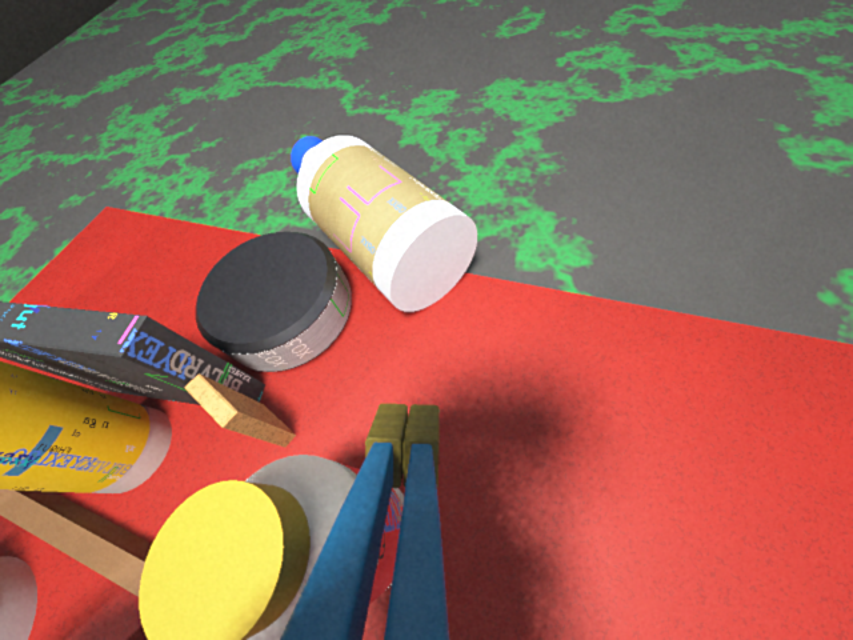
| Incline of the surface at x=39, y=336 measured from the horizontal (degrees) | 1 |
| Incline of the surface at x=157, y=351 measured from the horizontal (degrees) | 90 |
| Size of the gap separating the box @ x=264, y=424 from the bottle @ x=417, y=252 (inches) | 3.3 |
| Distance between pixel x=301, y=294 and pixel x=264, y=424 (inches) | 2.7 |
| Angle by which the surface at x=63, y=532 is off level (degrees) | 0 |
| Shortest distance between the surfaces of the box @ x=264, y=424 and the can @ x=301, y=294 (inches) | 0.7 |
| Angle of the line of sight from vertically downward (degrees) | 30 |
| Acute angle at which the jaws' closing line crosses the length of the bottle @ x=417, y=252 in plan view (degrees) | 48 |
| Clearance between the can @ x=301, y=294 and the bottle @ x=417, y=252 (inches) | 0.2 |
